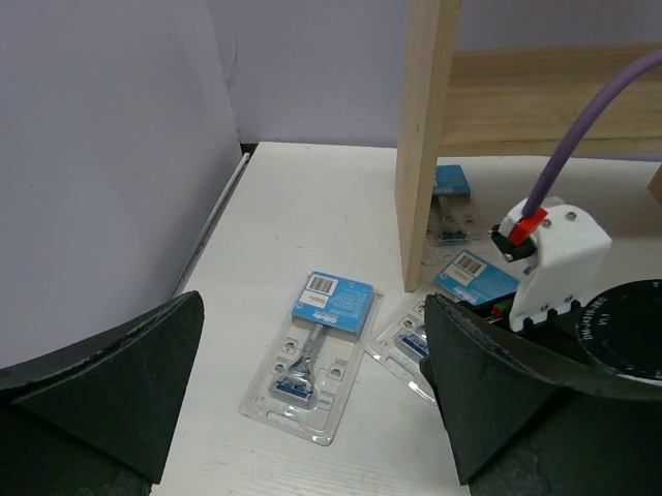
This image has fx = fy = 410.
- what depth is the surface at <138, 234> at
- 503 mm
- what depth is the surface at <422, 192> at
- 393 mm
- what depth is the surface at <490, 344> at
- 95 mm
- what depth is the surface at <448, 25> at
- 280 mm
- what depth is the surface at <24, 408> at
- 62 mm
